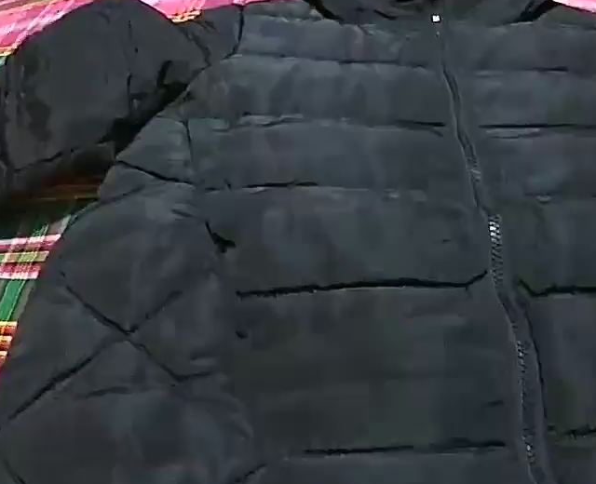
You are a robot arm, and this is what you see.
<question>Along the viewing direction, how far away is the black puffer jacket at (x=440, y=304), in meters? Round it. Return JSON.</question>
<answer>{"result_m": 0.27}</answer>
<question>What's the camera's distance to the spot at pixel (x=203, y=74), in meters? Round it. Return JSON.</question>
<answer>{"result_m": 0.41}</answer>
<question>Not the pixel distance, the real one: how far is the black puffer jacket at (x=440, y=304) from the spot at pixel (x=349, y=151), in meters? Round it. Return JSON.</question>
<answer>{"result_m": 0.13}</answer>
